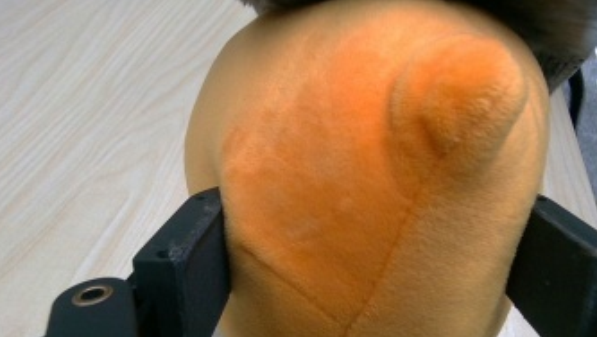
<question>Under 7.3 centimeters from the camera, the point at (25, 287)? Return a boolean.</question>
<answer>false</answer>
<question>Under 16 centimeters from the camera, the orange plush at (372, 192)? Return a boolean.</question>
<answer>true</answer>
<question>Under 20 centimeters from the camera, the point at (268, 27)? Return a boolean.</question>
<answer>true</answer>
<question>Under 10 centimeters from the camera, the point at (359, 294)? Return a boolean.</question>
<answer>true</answer>
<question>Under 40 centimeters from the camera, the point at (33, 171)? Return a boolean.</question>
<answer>true</answer>
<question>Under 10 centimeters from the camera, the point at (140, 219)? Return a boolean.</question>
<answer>false</answer>
